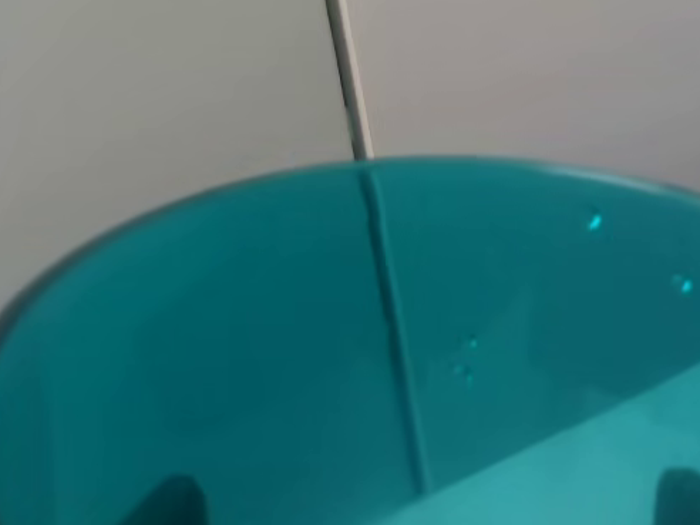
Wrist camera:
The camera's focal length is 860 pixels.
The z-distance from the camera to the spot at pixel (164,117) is 36.0 cm.
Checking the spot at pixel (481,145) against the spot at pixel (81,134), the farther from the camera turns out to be the spot at pixel (481,145).
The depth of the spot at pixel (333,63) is 38.1 cm.
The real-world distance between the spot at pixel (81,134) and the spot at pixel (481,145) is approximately 18.1 cm.
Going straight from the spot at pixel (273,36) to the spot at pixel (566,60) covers 14.1 cm.
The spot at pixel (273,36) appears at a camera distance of 36.8 cm.
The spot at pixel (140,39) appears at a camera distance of 34.6 cm.
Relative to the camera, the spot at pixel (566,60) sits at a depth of 41.1 cm.
